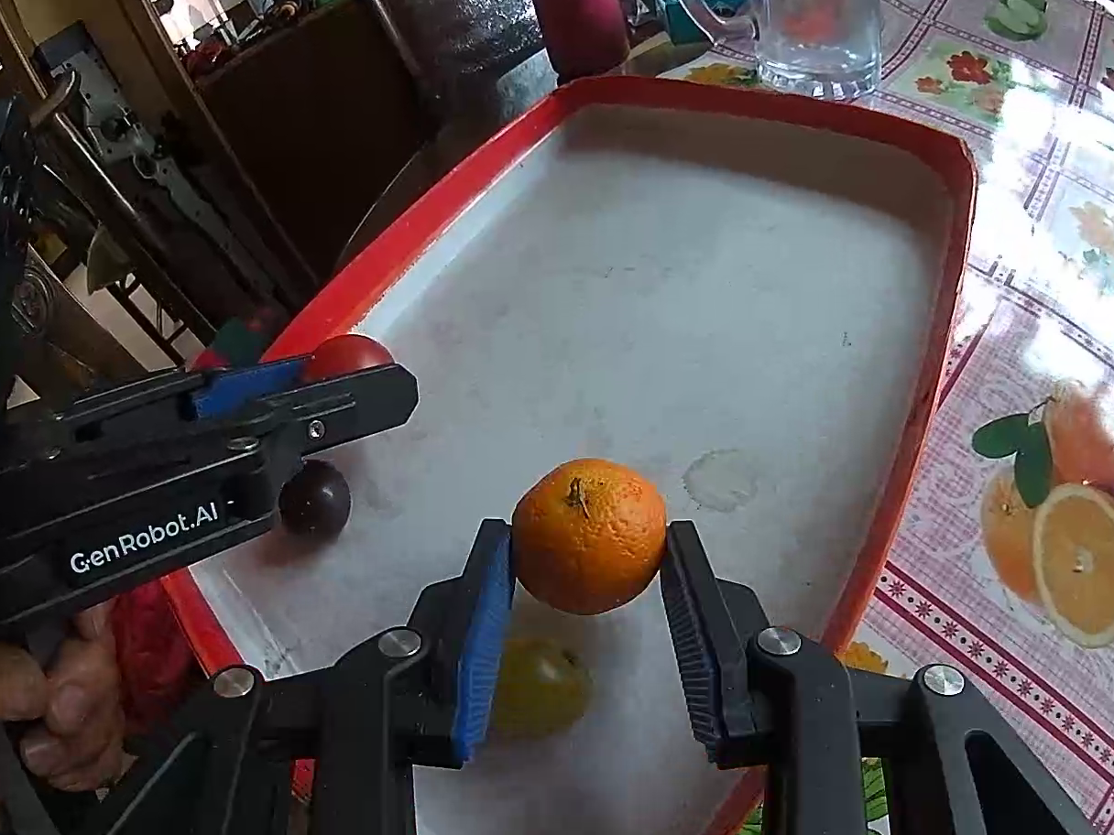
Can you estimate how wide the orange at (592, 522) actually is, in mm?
31 mm
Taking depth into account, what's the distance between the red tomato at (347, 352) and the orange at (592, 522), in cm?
10.1 cm
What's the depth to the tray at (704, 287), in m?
0.198 m
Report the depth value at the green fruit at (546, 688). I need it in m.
0.109 m
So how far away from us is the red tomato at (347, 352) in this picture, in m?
0.164 m
